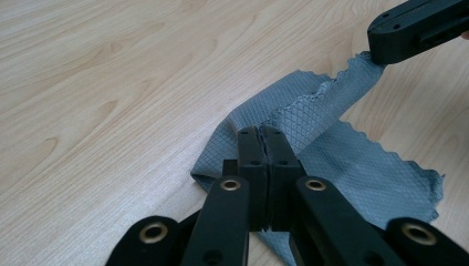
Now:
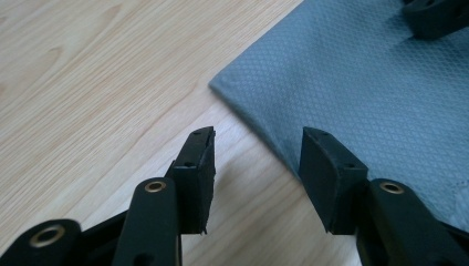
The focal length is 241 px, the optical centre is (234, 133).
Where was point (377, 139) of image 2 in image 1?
hidden
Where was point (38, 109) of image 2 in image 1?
[34, 199]
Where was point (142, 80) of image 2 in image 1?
[140, 173]
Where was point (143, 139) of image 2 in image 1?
hidden
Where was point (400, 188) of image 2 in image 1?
on the gripper
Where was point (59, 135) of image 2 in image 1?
[58, 227]
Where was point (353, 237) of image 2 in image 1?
on the gripper
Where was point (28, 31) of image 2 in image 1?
[22, 119]
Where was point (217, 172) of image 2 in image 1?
hidden
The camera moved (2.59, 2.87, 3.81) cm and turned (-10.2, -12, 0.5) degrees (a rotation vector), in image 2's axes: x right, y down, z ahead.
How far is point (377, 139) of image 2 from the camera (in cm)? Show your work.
Same point in image 1: hidden, so can't triangulate
Estimated depth ≈ 11.1 cm
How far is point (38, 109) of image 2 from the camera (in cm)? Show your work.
Same point in image 1: (34, 199)
Lens distortion: small
With the camera's turn undone = (34, 199) rotated by (10.2, 12, -0.5) degrees = (112, 150)
Disparity in x = 112 - 38 = 74 px
Pixels from centre = 112 - 234 = -122 px
Depth = (focal length × move right - pixels from centre × move ahead) / disparity = (241 × 2.59 - (-122) × 3.81) / 74 = (624.19 - (-464.82)) / 74 = 1089.01 / 74 = 14.7 cm
